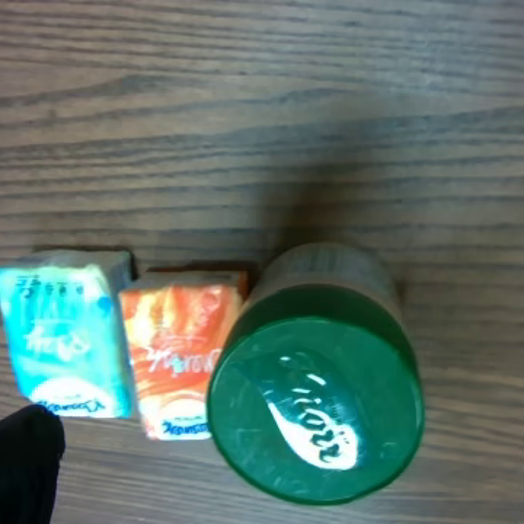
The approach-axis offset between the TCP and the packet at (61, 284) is 10.0 cm.
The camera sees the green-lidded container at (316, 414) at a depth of 13.2 cm.
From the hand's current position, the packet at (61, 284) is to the left.
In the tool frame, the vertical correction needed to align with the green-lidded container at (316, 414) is 2.3 cm down.
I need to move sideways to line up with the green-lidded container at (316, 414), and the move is 0.3 cm to the right.
